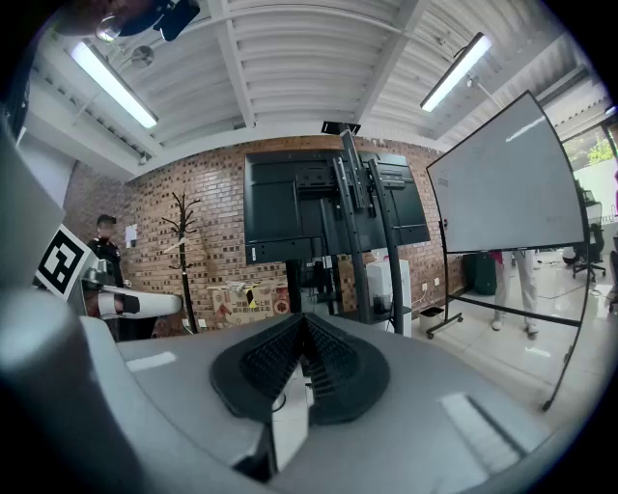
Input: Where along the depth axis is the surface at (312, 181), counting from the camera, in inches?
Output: Approx. 27 in
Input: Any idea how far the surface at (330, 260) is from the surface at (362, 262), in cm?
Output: Approx. 40 cm
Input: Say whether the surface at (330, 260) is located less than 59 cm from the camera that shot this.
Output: No
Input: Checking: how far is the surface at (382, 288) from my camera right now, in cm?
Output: Approx. 106 cm
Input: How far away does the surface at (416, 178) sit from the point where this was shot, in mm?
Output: Approx. 1649 mm
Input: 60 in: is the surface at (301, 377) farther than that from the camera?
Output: No
